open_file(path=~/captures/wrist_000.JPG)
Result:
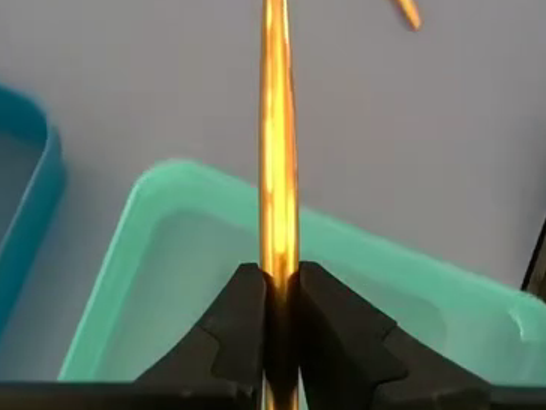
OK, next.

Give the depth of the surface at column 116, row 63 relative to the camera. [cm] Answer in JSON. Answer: {"value_cm": 25}
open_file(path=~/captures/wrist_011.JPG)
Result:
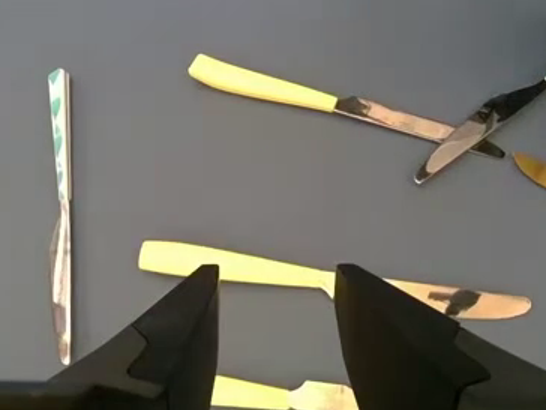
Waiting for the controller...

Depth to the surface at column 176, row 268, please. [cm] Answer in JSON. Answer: {"value_cm": 28}
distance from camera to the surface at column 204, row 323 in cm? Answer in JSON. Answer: {"value_cm": 8}
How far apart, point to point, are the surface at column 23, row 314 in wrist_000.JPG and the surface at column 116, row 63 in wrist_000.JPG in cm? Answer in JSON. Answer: {"value_cm": 14}
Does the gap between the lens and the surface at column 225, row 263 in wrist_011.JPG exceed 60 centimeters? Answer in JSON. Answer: {"value": false}
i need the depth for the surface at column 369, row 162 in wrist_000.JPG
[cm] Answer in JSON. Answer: {"value_cm": 28}
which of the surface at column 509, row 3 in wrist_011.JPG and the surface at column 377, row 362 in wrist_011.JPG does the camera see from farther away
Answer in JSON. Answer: {"value": "surface at column 509, row 3 in wrist_011.JPG"}
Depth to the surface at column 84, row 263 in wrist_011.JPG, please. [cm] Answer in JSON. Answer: {"value_cm": 30}
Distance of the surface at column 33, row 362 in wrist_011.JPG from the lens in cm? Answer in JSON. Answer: {"value_cm": 28}
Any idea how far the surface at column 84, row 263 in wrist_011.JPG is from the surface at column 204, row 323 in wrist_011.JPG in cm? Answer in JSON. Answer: {"value_cm": 25}
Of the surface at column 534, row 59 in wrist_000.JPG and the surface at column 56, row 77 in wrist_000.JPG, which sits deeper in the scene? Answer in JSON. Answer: {"value": "surface at column 534, row 59 in wrist_000.JPG"}
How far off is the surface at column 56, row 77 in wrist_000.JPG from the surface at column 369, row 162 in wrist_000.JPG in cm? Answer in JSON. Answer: {"value_cm": 18}
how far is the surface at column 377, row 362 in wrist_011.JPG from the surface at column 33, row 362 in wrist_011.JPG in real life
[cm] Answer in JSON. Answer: {"value_cm": 26}
